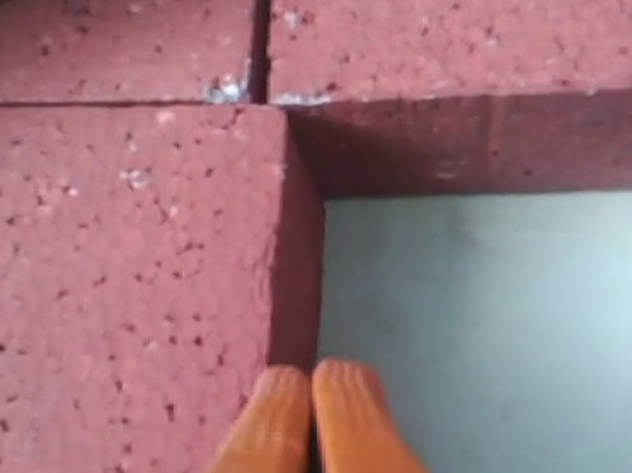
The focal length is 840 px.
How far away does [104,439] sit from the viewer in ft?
0.413

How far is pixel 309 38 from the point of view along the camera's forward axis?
5.39 inches

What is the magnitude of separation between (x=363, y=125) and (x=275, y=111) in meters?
0.017

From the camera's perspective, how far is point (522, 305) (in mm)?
170

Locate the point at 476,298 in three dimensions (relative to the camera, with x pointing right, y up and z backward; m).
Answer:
(0.033, -0.013, -0.172)

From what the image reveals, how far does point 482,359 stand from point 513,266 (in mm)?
20

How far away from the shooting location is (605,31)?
130 mm

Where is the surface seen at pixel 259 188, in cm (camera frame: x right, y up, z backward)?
(-0.9, 0.8, -13.2)

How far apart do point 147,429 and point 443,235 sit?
3.07 inches

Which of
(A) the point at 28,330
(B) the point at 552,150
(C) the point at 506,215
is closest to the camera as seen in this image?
(A) the point at 28,330

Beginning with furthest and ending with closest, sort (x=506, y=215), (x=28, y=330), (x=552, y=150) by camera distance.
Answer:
1. (x=506, y=215)
2. (x=552, y=150)
3. (x=28, y=330)

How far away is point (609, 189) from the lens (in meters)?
0.173

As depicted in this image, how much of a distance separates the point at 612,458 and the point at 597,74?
7.5 cm

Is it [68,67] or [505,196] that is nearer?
[68,67]

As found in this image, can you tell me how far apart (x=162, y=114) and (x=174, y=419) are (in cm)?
4.9

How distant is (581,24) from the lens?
0.131 metres

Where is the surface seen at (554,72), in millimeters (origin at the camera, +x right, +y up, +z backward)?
(37, 26, -130)

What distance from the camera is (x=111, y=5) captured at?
0.144 metres

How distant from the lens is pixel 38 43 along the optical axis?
0.144 metres

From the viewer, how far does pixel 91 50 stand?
0.143 metres

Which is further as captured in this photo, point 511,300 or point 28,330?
point 511,300

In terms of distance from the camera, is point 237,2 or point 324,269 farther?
point 324,269
